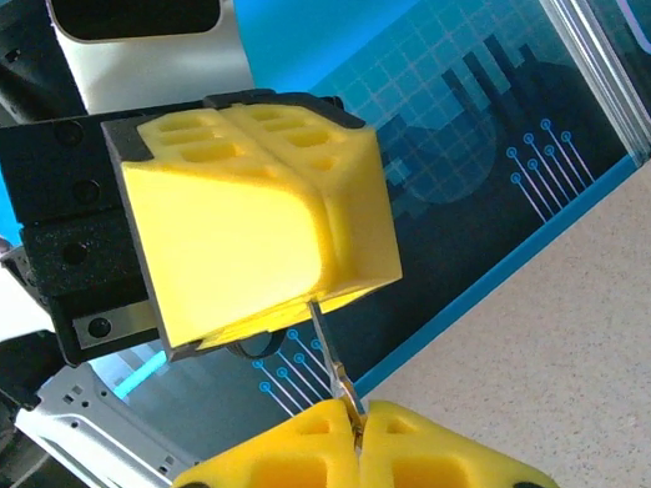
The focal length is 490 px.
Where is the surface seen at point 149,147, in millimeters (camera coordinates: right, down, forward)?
(-33, -18, 94)

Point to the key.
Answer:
(329, 355)

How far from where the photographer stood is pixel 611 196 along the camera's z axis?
73.0cm

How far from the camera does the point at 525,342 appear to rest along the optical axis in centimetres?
59.5

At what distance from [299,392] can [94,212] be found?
0.736 meters

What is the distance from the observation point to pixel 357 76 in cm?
74.7

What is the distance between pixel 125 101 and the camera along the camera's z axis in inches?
5.62

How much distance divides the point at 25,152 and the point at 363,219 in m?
0.091

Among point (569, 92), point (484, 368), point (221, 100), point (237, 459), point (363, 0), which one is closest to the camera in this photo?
point (237, 459)

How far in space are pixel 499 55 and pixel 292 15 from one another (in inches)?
13.05

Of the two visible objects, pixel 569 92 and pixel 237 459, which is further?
pixel 569 92

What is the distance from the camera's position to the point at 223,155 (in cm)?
9.3

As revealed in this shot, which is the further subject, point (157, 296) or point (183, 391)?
point (183, 391)

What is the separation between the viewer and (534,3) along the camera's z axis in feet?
2.483

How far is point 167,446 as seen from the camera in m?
0.457

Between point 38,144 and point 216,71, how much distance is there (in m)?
0.053

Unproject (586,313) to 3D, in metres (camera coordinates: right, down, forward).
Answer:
(0.311, 0.083, 0.561)

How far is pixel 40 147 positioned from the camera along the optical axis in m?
0.123
